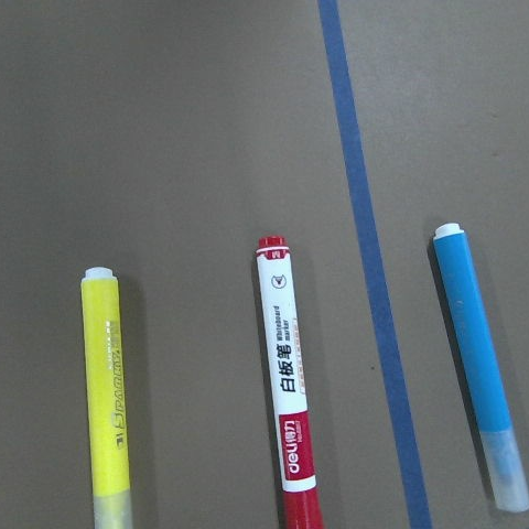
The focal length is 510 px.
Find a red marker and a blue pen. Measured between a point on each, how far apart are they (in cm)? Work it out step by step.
Red marker: at (301, 501), depth ≈ 22.1 cm
Blue pen: at (451, 243), depth ≈ 24.3 cm
Gap across the image ≈ 13.3 cm
Depth gap = 24.3 − 22.1 = 2.2 cm
Straight-line distance = √(gap across the image² + depth gap²) = √(13.3² + 2.2²) = 13.5 cm
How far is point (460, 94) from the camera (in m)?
0.268
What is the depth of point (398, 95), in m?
0.266
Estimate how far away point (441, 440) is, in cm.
24.3
